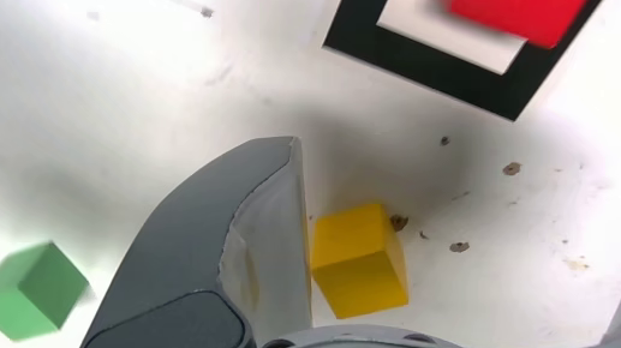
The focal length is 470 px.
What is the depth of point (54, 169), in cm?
26.2
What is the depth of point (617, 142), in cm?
22.1
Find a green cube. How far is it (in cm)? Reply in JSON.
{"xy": [29, 295], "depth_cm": 26.7}
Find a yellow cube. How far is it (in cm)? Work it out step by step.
Position in the image: (358, 257)
Opposite edges: (345, 211), (368, 312)
Span in pixels = √((368 - 345)² + (312 - 211)²) = 104 px
Physical span ≈ 5.4 cm
Depth = focal length × physical span / span in pixels = 470 × 5.4 / 104 = 24.4 cm
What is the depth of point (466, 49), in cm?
20.3
